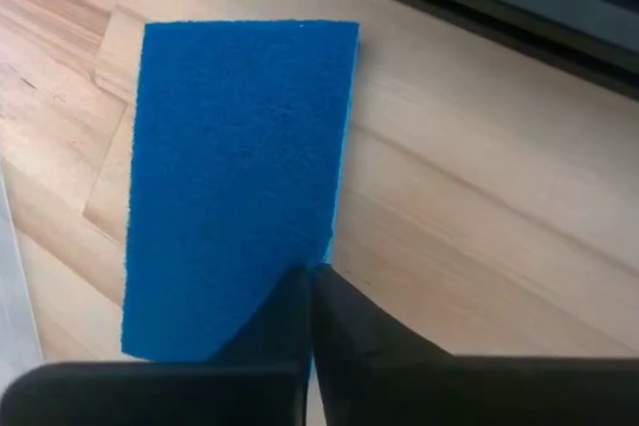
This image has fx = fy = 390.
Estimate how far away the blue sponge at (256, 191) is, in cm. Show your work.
True span ≈ 6.3 cm
Opposite edges: (132, 180), (336, 199)
Span in the image = √((336 − 132)² + (199 − 180)²) = 205 px
Depth = focal length × true span / span in the image = 390 × 6.3 / 205 = 12.0 cm
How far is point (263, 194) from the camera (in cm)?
11.2
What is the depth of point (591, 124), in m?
0.091
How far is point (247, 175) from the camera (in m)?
0.113
